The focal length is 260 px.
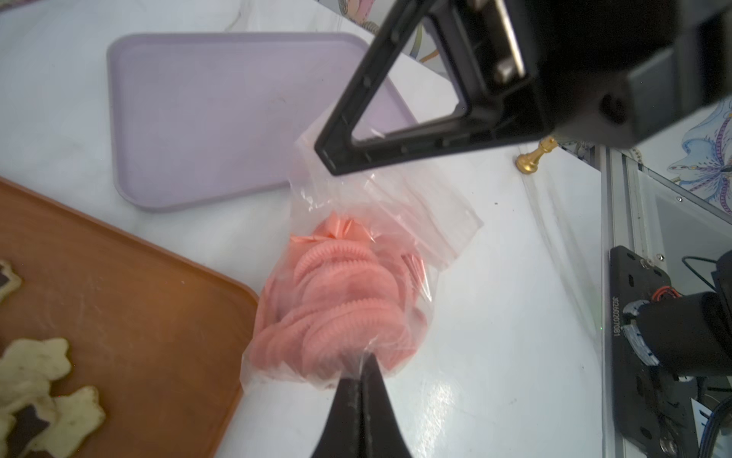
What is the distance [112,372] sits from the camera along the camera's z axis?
0.529 feet

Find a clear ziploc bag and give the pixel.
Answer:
[435, 222]

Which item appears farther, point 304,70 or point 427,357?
point 304,70

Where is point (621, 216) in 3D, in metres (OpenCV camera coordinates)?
(0.362, -0.009, 0.358)

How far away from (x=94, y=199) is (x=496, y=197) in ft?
1.30

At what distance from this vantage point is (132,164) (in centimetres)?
22.4

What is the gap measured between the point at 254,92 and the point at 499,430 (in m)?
0.38

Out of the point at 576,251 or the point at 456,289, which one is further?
the point at 576,251

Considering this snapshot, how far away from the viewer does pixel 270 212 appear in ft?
0.78

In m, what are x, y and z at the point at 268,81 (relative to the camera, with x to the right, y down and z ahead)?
(-0.113, -0.159, 0.309)

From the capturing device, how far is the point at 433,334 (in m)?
0.22

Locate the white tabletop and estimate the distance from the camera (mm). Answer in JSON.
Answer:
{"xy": [494, 317], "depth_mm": 243}

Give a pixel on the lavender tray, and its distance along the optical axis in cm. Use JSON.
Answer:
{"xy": [199, 119], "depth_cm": 26.1}

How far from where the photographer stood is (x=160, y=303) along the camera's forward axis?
183 millimetres

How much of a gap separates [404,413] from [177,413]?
152 millimetres

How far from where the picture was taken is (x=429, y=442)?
0.610ft

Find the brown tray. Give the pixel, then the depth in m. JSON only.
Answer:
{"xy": [138, 317], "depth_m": 0.177}

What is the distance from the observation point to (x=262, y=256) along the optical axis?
0.712 feet

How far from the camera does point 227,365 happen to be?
0.18m

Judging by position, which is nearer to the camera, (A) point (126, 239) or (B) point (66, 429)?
(B) point (66, 429)

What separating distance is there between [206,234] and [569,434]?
0.34 meters
